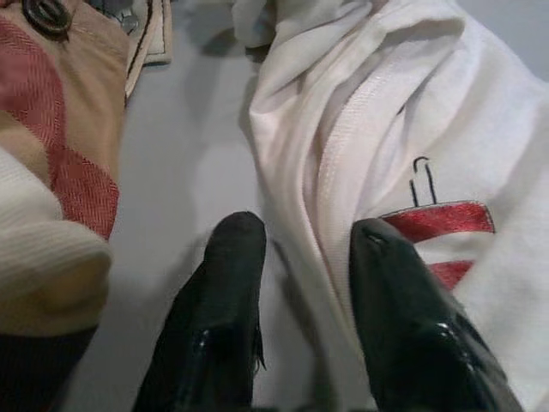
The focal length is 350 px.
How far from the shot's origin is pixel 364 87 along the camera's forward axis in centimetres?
12.7

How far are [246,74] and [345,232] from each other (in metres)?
0.10

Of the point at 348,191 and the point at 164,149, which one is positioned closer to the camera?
the point at 348,191

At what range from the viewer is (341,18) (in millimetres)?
142

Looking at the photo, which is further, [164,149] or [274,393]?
[164,149]

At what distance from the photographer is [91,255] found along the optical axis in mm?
69

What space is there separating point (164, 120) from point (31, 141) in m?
0.08

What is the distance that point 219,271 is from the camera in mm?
73

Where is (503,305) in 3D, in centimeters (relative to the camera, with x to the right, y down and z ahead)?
(5.9, 2.6, 9.2)

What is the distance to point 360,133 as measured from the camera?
4.68 inches

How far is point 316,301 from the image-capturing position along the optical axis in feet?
0.36

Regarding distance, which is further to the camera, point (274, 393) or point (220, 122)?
point (220, 122)

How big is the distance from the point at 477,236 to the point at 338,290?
44 millimetres

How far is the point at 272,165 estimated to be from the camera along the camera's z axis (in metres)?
0.13

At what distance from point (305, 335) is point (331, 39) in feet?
0.37

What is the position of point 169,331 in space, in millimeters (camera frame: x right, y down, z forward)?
(-20, 22, 62)

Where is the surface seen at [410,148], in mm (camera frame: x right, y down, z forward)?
(47, -21, 125)

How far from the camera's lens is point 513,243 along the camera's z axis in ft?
0.33

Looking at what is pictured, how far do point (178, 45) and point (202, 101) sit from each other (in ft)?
0.14

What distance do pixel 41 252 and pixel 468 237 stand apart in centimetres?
10.6

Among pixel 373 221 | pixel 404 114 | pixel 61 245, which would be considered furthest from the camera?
pixel 404 114

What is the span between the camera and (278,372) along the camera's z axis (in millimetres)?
99

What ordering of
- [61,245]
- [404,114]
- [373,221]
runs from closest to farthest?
[61,245] → [373,221] → [404,114]
